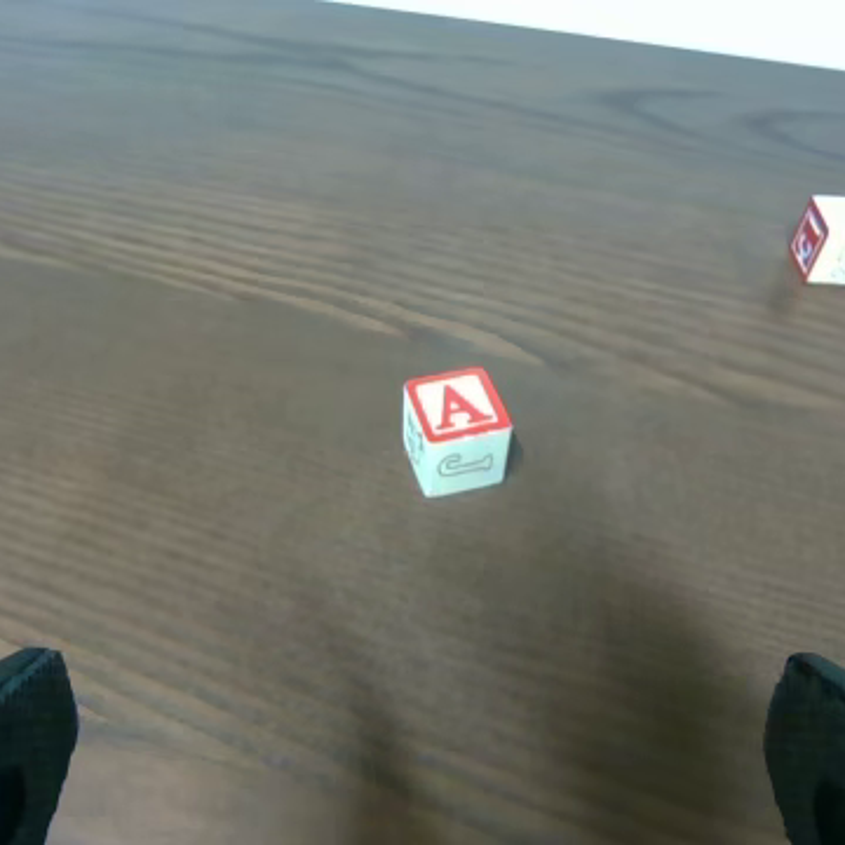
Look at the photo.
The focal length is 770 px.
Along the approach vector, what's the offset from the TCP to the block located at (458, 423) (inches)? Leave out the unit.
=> 6.1
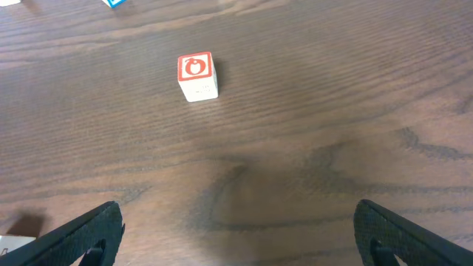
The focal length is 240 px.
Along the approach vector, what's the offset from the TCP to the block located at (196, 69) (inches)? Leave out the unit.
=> 5.4
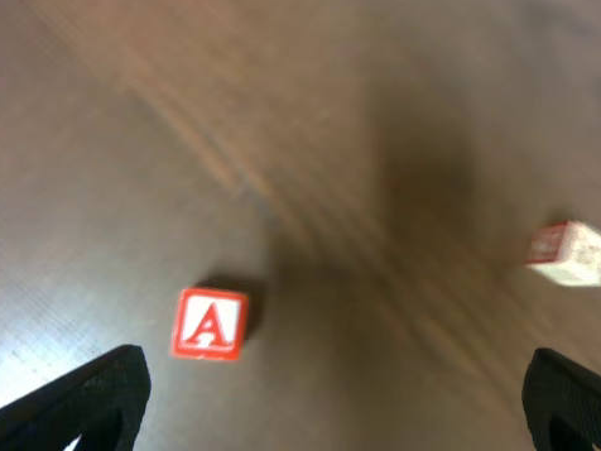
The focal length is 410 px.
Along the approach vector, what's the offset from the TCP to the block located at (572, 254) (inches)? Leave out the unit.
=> 5.5
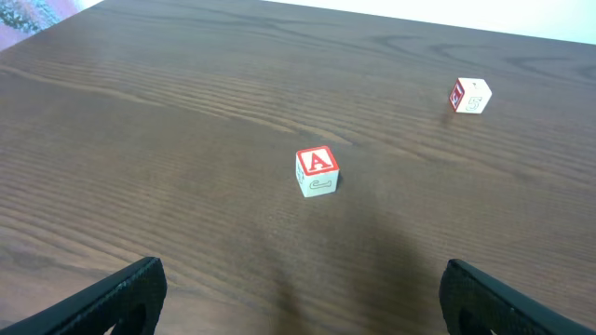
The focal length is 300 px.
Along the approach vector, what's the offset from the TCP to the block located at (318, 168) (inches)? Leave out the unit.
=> 6.1
